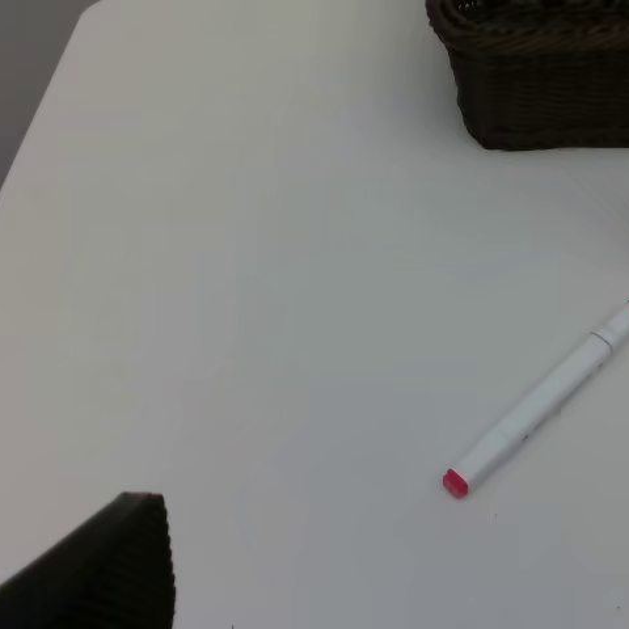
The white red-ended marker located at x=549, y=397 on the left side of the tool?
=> No
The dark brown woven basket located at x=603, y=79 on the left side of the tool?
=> No
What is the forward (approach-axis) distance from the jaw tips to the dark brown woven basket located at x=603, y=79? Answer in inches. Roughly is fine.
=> Estimated 14 inches.
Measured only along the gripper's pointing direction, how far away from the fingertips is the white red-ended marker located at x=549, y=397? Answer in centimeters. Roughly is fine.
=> Looks like 24 centimeters.
